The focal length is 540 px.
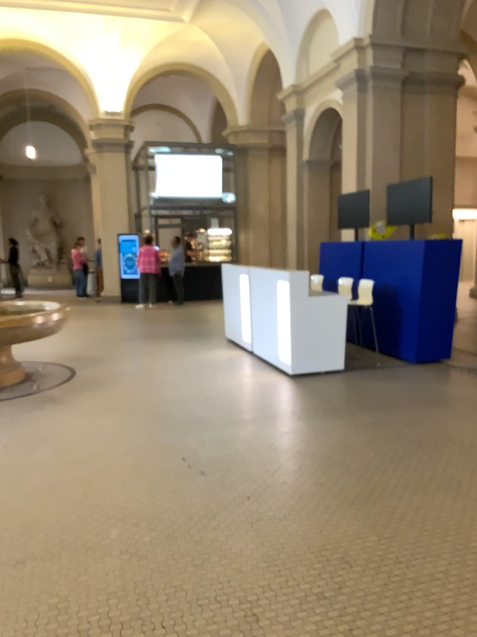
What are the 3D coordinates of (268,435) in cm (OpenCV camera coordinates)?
(22, 90, 407)

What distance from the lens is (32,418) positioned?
4586 mm

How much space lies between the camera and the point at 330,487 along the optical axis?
10.4ft

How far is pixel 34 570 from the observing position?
2.44 m

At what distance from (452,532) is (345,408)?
2021 mm

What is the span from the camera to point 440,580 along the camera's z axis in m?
2.30

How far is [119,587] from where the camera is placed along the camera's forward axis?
2289 millimetres

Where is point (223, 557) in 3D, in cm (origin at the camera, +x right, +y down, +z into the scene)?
(-7, 112, 249)

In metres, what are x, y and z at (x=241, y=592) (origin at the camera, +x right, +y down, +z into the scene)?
(0.01, 1.15, 2.24)

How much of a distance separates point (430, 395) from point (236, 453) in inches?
82.8

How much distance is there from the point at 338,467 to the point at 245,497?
0.71m

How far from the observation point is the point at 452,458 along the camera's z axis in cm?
355

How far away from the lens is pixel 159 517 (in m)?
2.88

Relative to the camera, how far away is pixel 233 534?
2.68 meters

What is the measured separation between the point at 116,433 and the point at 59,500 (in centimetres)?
109

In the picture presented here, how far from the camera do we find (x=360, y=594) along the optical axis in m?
2.20
